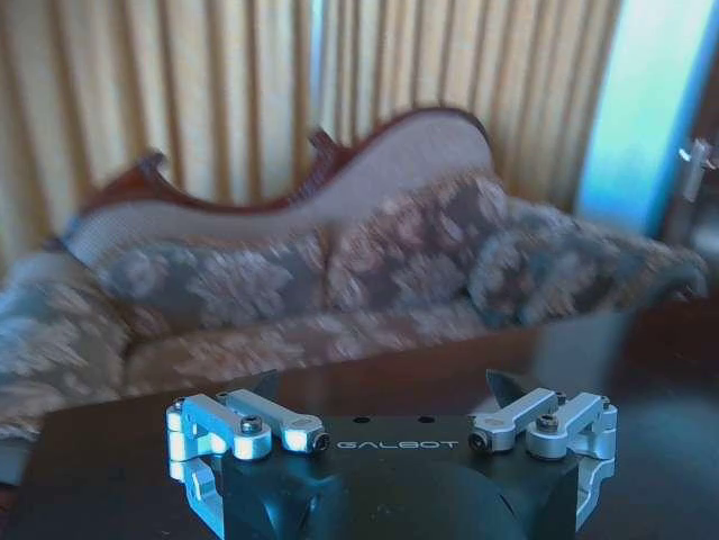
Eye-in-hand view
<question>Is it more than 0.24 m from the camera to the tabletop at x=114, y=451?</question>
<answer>Yes</answer>
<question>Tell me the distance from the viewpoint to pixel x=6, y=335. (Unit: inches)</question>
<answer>Approximately 36.8 in</answer>
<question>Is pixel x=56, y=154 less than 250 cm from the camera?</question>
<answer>Yes</answer>
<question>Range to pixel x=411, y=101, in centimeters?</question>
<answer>Approximately 224.6 cm</answer>
